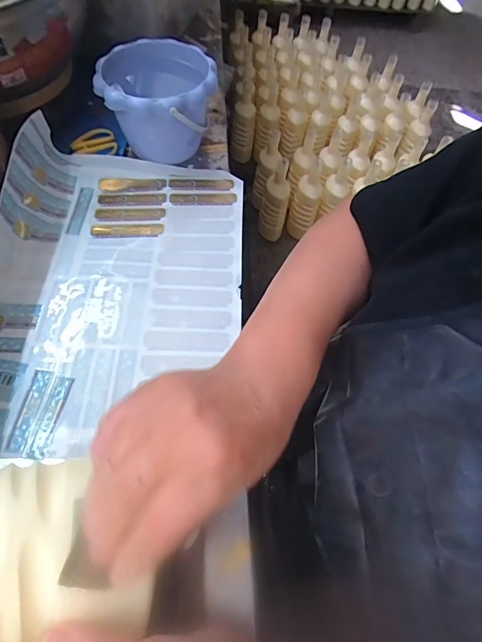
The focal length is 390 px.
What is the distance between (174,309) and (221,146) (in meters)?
0.316

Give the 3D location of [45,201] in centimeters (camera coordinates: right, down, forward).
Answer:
(-26.0, -15.9, 51.9)

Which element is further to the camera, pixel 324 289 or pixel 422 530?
pixel 324 289

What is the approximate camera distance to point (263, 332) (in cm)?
27.4

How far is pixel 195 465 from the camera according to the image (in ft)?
0.590

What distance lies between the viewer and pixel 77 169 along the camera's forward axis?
1.825 feet

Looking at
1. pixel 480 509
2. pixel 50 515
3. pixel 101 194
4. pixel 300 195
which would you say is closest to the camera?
pixel 480 509

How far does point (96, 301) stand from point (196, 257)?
135mm

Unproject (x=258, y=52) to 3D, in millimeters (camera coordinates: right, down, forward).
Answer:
(79, -1180, 1714)

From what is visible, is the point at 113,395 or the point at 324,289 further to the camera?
the point at 113,395

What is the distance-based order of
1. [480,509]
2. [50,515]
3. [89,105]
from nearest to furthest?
1. [480,509]
2. [50,515]
3. [89,105]

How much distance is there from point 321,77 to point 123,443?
5.897 ft

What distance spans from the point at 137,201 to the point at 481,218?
443 millimetres

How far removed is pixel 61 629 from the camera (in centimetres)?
21.5

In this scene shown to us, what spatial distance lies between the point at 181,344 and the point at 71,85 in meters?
0.524

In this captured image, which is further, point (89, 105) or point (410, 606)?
point (89, 105)

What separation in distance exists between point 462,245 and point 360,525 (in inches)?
7.12

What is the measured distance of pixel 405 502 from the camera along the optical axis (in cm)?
22.1

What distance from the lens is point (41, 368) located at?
1.361ft

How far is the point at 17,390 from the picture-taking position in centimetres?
40.2

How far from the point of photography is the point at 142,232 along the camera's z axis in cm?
52.1

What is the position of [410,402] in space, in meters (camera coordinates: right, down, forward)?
(0.098, 0.047, 0.225)

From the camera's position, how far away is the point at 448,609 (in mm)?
195
